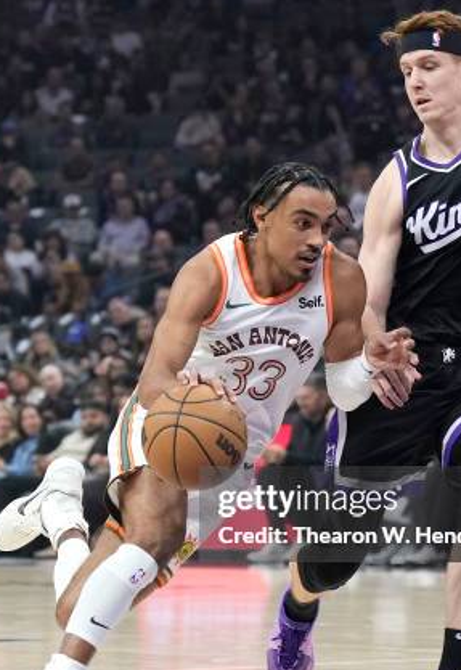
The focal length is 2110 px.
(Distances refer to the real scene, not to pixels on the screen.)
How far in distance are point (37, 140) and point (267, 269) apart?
66.8 ft

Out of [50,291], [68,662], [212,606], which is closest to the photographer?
[68,662]

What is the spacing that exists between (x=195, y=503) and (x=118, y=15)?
2278cm

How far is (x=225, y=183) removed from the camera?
75.9ft

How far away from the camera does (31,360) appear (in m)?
20.7

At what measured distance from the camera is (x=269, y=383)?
6732mm

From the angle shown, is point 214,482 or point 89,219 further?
point 89,219

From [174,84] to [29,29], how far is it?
3157 millimetres

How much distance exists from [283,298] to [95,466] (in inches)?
430

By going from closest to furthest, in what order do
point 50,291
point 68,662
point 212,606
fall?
point 68,662 → point 212,606 → point 50,291

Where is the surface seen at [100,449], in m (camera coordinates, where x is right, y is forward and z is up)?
(-1.07, 17.43, -0.94)

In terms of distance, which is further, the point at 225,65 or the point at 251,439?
the point at 225,65

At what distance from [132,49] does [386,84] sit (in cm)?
488

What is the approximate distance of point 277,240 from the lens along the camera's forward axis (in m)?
6.55

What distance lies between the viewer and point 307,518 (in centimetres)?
976

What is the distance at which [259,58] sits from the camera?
25.8m

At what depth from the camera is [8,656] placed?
30.7ft

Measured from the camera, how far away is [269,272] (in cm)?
661

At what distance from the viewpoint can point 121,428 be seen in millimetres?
6618

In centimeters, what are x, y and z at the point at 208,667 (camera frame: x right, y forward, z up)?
(-10, 893, -141)

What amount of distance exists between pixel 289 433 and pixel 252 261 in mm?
10640

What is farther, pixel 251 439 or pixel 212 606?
pixel 212 606

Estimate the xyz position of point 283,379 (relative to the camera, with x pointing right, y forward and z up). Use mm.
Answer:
(169, 6747, -144)
